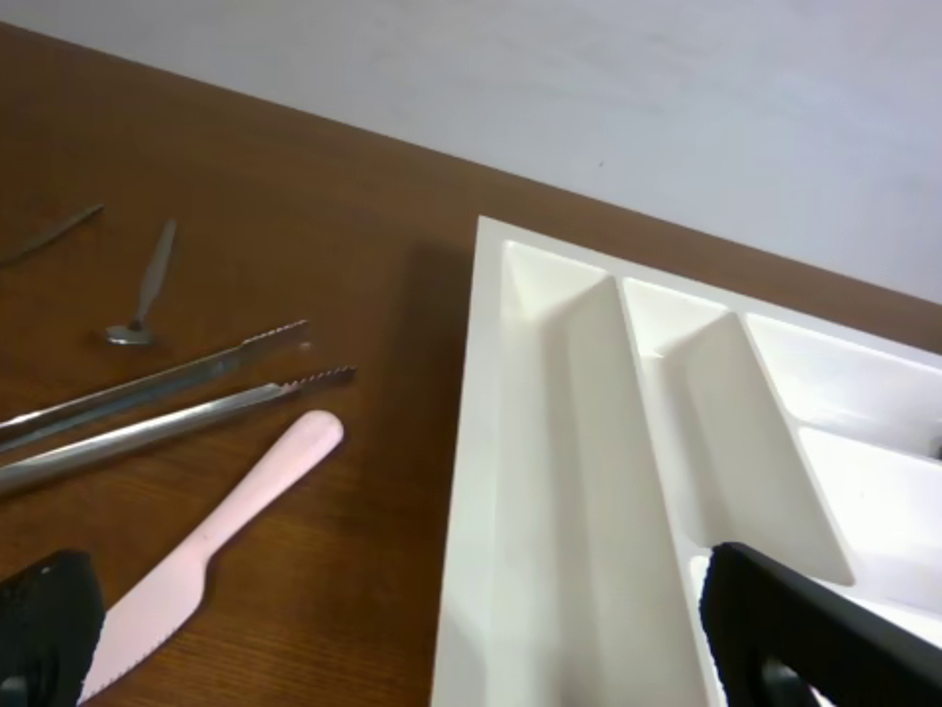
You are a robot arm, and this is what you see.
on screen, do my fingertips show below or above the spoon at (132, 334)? below
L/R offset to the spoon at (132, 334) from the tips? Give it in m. left: 0.138 meters
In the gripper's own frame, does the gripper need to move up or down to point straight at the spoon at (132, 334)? down
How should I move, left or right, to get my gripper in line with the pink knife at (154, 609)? left
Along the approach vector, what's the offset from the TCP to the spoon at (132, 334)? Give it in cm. 22.2 centimeters
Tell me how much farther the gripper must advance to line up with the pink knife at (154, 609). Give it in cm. 9.0 centimeters
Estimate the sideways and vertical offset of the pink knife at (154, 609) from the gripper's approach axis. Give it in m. left: 0.088 meters, down: 0.107 meters
